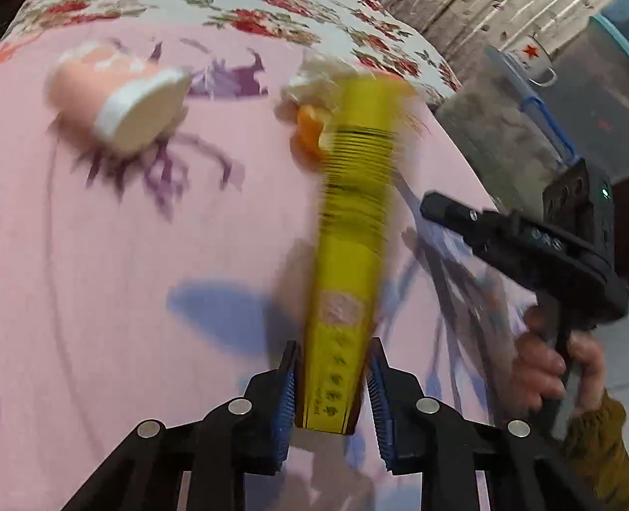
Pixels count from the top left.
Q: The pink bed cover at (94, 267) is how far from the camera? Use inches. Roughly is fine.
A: I'd say 5 in.
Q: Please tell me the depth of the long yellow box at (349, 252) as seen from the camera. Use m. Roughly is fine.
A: Roughly 0.09 m from the viewpoint.
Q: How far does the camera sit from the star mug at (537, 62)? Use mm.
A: Depth: 411 mm.
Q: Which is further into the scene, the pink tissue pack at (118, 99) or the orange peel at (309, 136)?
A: That's the orange peel.
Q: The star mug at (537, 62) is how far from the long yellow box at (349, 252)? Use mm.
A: Straight line: 692 mm.
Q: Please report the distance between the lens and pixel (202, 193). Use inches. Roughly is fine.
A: Depth: 7 in.
